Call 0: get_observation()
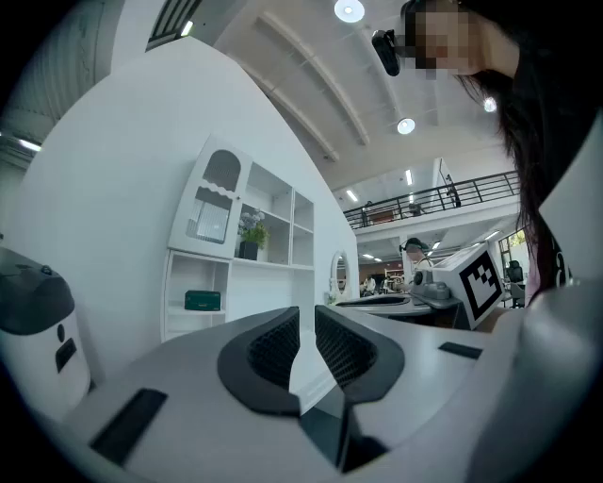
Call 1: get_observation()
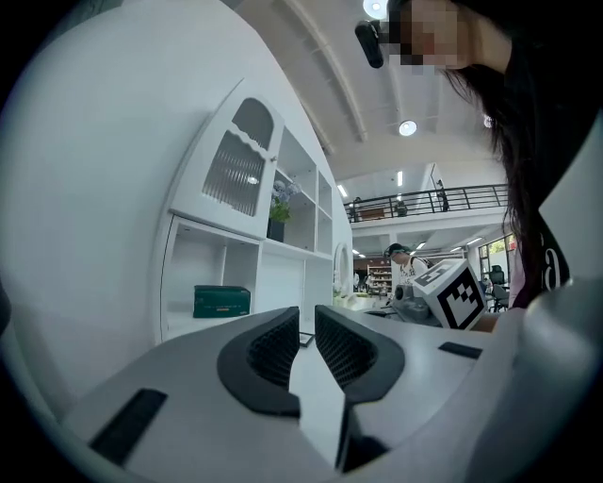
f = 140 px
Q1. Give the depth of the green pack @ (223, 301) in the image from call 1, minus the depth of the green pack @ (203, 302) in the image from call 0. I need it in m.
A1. -0.17 meters

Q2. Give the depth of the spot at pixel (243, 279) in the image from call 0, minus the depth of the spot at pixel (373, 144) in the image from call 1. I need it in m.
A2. -3.73 meters

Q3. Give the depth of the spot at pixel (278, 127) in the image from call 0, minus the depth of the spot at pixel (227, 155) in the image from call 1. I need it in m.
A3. 1.15 meters

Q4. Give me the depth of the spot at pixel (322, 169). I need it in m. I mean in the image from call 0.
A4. 6.10 meters

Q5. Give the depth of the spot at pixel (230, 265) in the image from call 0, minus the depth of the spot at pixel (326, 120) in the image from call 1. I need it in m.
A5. -3.50 meters

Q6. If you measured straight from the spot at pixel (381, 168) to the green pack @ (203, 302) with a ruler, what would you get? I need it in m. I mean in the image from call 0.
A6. 6.50 meters

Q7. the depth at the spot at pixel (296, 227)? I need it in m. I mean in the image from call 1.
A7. 0.90 meters

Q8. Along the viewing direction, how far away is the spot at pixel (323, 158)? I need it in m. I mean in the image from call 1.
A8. 1.87 meters

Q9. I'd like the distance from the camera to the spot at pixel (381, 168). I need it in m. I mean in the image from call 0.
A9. 4.94 meters

